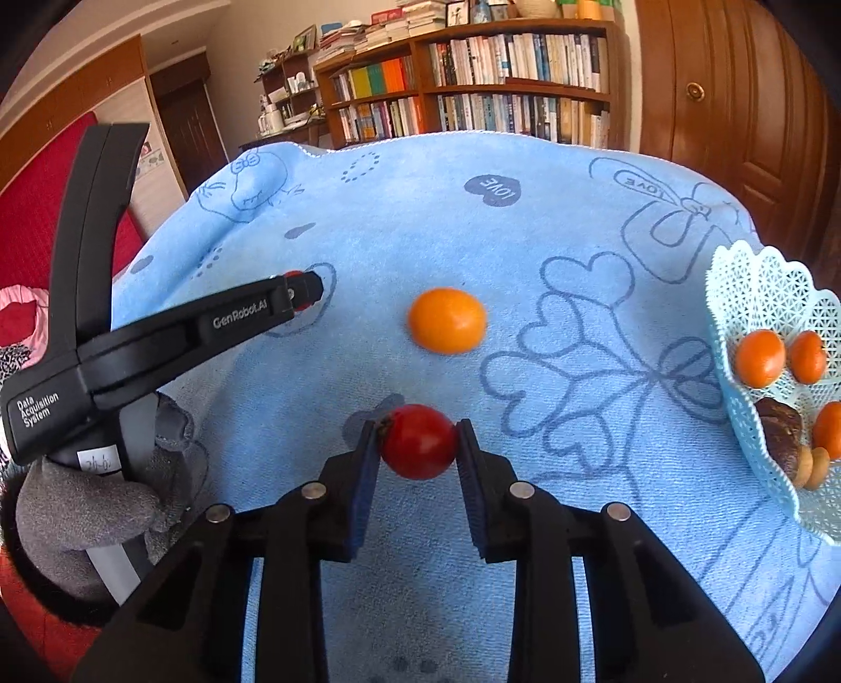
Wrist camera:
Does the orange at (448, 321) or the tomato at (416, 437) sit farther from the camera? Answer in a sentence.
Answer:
The orange, it's more distant.
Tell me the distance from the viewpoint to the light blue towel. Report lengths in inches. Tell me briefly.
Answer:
Maybe 9 inches.
